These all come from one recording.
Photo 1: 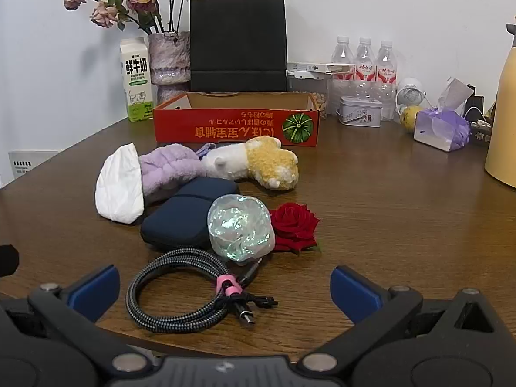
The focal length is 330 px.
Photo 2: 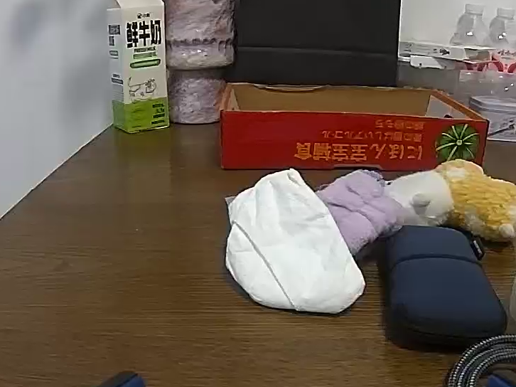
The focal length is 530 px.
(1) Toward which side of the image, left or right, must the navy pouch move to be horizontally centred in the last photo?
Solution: Left.
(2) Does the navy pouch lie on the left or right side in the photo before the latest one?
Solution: Left.
